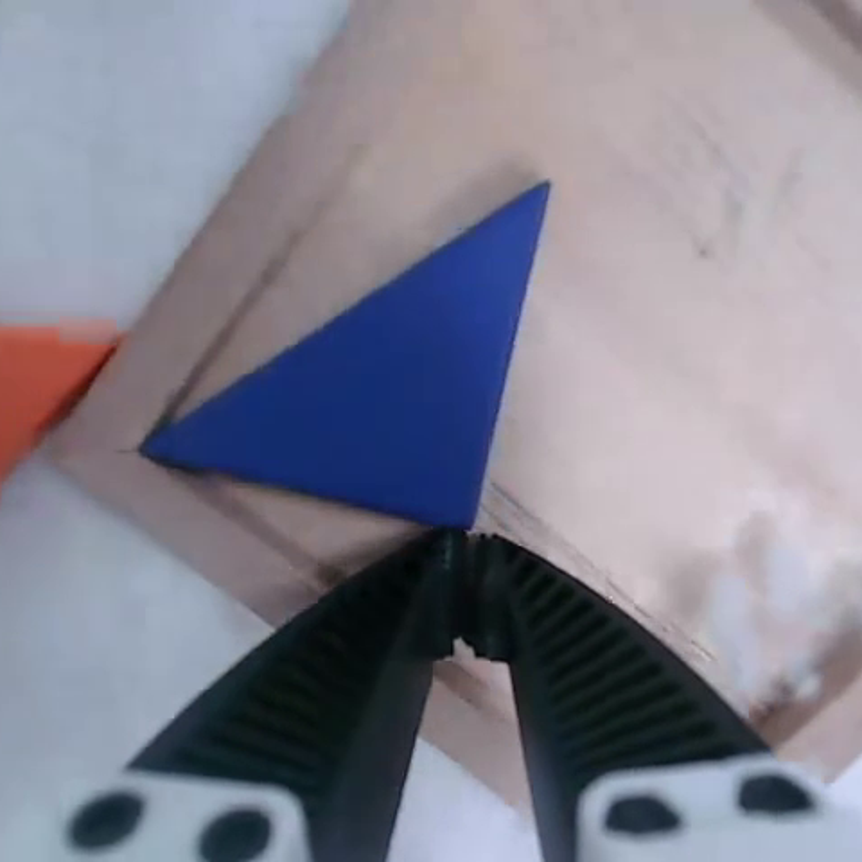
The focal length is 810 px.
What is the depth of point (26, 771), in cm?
13.4
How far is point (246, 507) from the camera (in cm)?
12.4
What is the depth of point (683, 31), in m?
0.104
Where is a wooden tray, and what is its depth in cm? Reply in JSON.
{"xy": [780, 426], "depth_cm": 12.1}
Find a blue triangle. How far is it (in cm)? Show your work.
Location: (372, 413)
Edges: (343, 314), (473, 516)
Size in pixels = sqrt((473 - 343)**2 + (516 - 314)**2) = 240 px
Physical size ~ 3.5 cm
Distance from the camera = focal length * physical size / size in pixels = 810 * 3.5 / 240 = 11.8 cm
